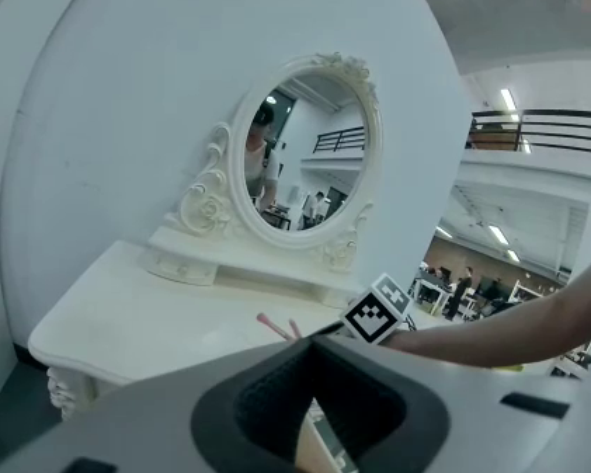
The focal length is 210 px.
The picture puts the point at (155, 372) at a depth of 25.2cm.
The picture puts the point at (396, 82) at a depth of 72.6cm.
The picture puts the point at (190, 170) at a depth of 59.0cm.
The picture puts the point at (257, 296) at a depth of 61.0cm.
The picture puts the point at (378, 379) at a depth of 6.4cm.
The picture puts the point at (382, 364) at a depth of 7.4cm.
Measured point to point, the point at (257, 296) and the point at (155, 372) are 37.2cm apart.
